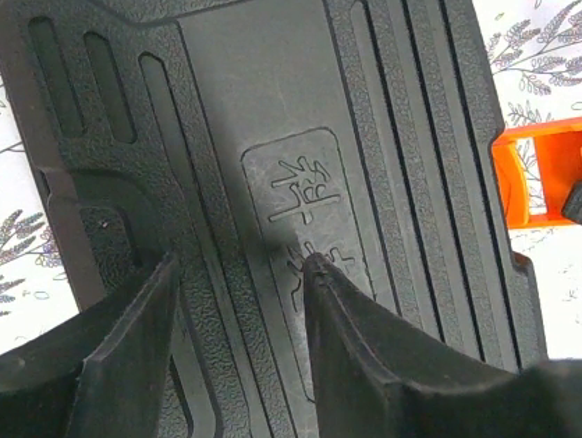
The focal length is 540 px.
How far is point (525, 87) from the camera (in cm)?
24.3
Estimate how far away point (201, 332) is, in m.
0.151
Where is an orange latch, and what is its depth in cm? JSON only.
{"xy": [574, 148], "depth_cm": 18.3}
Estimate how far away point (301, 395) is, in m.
0.160
